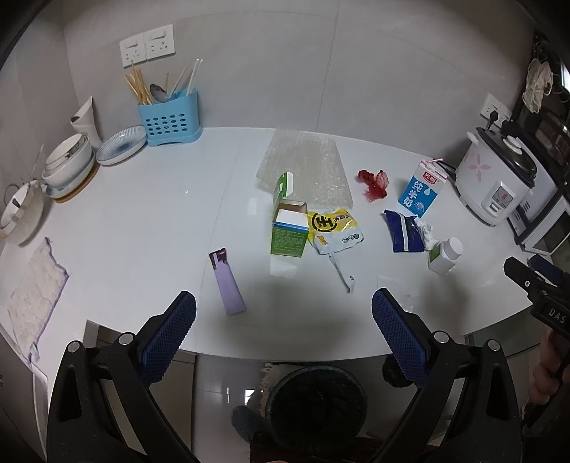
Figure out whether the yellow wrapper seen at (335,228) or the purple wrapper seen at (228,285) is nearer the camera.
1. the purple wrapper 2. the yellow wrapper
1
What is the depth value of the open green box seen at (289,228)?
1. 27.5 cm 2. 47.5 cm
1
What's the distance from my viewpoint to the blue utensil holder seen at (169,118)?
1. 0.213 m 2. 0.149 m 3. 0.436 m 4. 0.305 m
3
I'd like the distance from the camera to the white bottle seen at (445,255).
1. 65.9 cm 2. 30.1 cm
2
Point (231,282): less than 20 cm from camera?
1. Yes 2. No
2
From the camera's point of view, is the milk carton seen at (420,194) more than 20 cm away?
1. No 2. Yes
2
